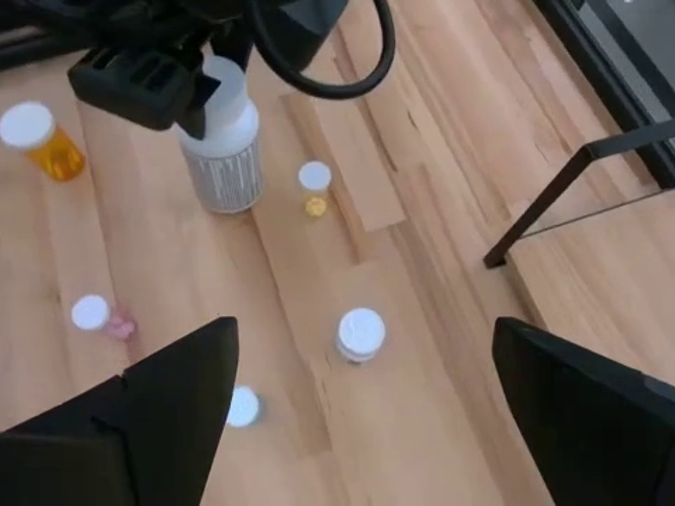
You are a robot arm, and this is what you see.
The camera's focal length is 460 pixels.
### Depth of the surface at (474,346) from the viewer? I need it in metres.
0.394

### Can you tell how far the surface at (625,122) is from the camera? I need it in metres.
0.473

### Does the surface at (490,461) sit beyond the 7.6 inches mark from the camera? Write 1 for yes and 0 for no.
1

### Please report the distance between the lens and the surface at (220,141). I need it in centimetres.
33.6

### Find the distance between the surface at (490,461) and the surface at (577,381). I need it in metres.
0.329

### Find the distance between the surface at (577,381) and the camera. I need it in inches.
3.0

